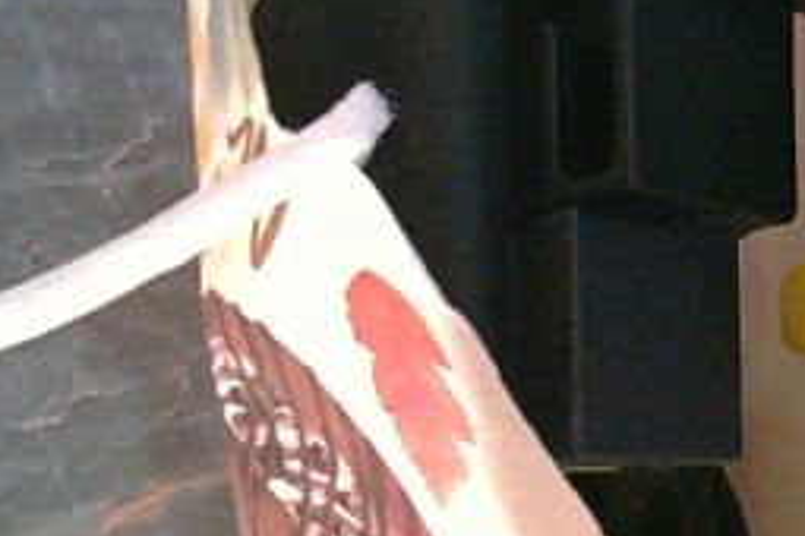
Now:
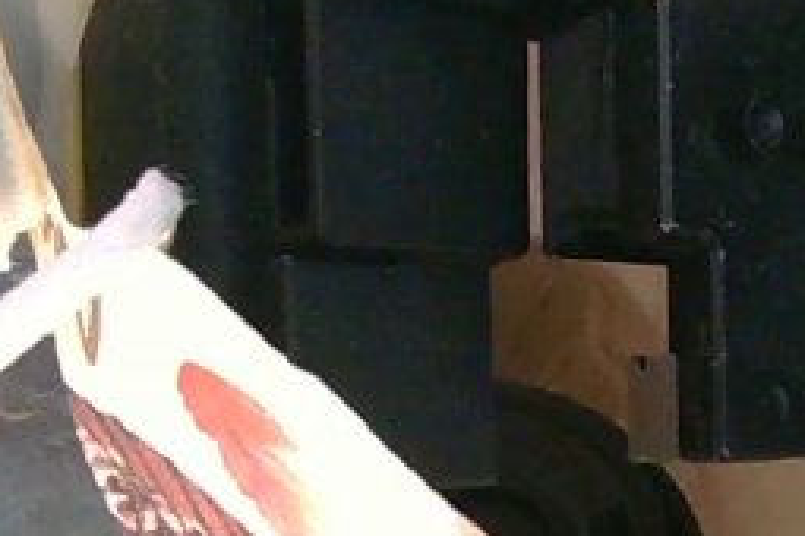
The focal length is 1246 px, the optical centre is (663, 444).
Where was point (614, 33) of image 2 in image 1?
moved
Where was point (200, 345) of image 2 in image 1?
moved
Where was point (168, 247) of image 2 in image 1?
moved
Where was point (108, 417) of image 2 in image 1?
moved
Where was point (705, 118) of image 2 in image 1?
moved
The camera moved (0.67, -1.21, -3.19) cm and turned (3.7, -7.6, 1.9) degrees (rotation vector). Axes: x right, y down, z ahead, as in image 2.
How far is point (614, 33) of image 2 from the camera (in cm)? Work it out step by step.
In image 1: it moved, so can't triangulate
Depth ≈ 10.2 cm
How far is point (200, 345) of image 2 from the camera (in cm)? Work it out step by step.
In image 1: it moved, so can't triangulate
Depth ≈ 10.6 cm
